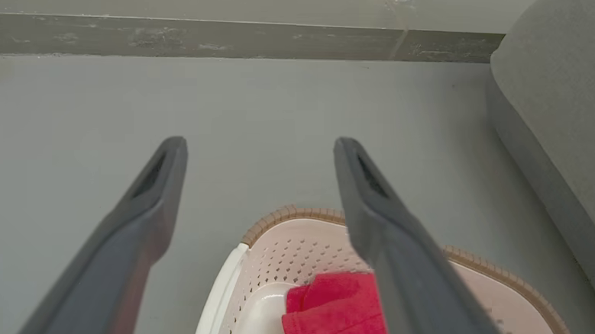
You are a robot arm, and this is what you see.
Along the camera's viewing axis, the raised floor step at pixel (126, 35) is 20.9 in out.
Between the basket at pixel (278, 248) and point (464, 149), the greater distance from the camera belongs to point (464, 149).
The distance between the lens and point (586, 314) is 19.9 in.
